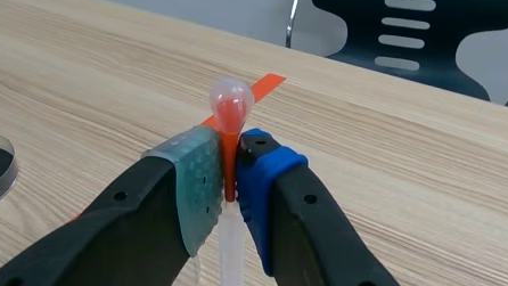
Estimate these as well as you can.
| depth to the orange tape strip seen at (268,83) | 42.3 cm |
